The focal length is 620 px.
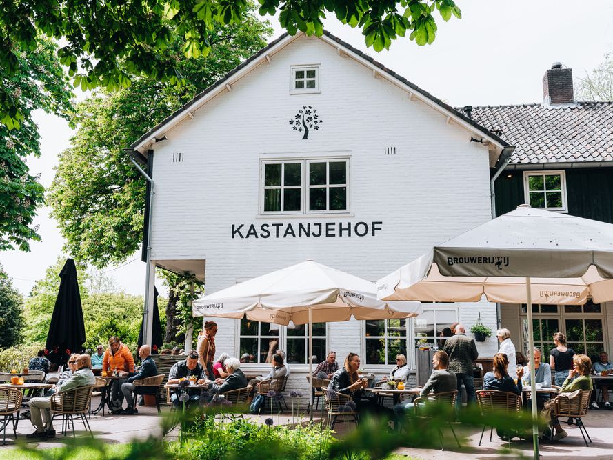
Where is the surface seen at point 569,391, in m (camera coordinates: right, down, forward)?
(3.84, 2.36, 9.09)

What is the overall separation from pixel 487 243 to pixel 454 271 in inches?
17.4

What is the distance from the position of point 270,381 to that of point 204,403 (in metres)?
11.3

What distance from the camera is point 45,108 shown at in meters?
17.6

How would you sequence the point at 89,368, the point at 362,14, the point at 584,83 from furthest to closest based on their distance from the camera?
the point at 584,83, the point at 89,368, the point at 362,14

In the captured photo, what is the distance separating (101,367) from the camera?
1432cm

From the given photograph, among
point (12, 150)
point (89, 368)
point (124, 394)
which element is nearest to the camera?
point (89, 368)

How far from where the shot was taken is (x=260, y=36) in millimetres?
25086

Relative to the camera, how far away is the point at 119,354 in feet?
43.7

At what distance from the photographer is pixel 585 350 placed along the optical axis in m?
16.2

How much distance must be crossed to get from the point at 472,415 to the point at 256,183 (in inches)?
551

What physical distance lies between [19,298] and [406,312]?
30.0 m

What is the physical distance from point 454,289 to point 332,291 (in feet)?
5.59

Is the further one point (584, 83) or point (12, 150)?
point (584, 83)

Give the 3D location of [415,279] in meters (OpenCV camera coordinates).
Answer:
(1.19, 0.54, 6.79)

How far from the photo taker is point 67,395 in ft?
29.2

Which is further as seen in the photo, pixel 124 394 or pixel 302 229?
pixel 302 229

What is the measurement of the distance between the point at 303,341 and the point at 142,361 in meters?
3.53

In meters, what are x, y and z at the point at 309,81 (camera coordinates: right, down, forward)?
(0.08, -3.62, 15.12)

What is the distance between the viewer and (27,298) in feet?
154

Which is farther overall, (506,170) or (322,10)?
(506,170)

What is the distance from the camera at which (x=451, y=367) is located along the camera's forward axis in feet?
33.5

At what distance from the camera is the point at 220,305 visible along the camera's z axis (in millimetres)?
9310
